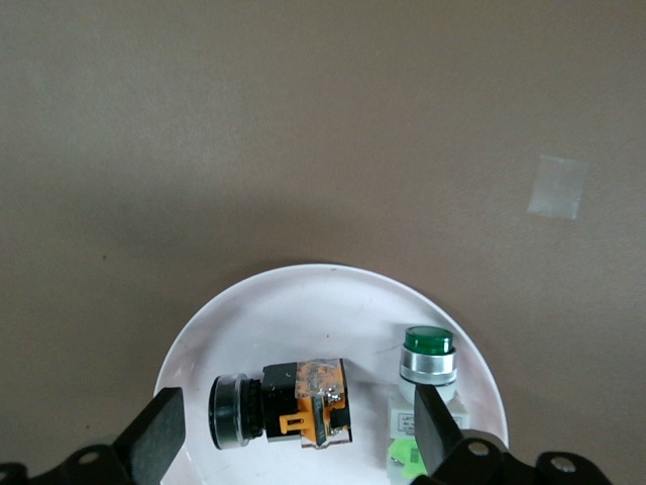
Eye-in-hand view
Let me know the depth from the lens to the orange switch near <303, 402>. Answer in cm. I'd estimate 18.5 centimetres.
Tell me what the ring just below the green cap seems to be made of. It seems to be made of shiny, silver-coloured metal.
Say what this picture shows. It shows two electrical push-button components on a white plate on a brown surface, with a gripper's dark fingers at the bottom edge.
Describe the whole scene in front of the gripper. A round white plate sits on a plain brown surface, holding two push-button style electrical components. One lies on its side with a black and orange body, and the other has a green cap with a silver collar and a pale body. Dark gripper fingers reach in from the bottom corners, and a small translucent patch like tape is on the surface at the upper right.
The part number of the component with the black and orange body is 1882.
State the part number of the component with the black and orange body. 1882
